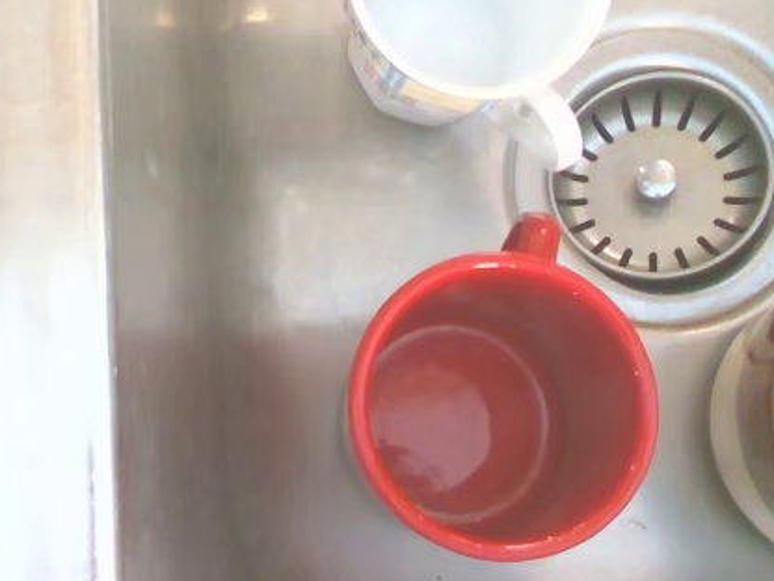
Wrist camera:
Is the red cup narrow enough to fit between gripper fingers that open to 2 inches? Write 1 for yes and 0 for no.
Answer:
0
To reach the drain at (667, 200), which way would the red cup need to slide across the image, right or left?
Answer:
right
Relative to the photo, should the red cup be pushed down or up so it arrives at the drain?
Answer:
up
